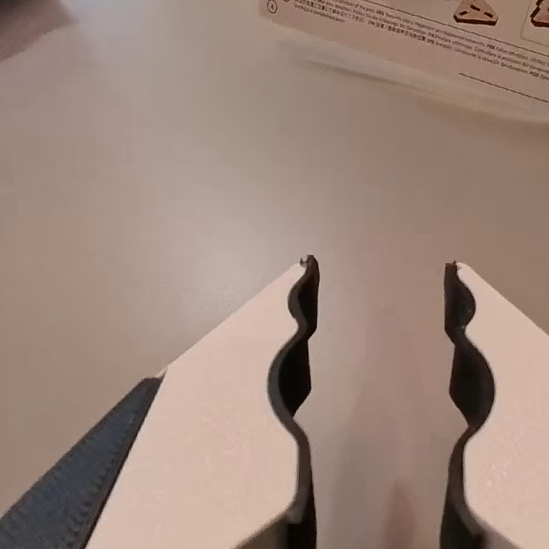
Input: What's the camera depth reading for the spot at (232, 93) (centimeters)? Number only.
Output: 31.7
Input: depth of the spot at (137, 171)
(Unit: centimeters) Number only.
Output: 29.0
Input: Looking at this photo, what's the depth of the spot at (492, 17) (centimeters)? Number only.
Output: 24.9
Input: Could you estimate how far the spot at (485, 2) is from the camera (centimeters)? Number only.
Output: 24.9
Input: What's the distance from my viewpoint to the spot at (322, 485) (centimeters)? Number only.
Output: 17.1
